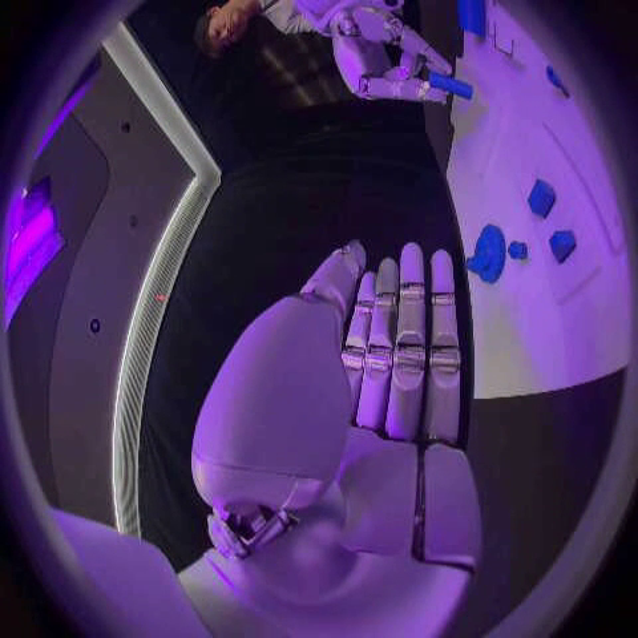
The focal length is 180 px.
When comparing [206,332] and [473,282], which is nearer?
[473,282]

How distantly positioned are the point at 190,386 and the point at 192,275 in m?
0.575

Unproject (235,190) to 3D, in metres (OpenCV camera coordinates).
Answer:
(-0.607, -0.724, 1.074)

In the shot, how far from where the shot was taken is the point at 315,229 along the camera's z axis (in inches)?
29.12

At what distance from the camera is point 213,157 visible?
1.124 metres

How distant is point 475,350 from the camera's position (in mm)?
228

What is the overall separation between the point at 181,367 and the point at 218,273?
480 millimetres

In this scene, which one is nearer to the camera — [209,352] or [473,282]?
[473,282]

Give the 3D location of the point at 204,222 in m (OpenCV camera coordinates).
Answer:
(-0.890, -0.581, 1.124)

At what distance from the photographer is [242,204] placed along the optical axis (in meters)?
0.990

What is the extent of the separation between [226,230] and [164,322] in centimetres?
70.0

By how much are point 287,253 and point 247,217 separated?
0.406 meters

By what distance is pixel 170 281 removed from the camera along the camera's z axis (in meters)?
1.029

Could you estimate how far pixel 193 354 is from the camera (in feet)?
2.655

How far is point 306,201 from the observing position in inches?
31.62

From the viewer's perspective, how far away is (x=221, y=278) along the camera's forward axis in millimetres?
868

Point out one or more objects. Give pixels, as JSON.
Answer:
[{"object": "peg", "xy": [449, 87]}]

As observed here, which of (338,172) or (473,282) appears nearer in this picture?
(473,282)
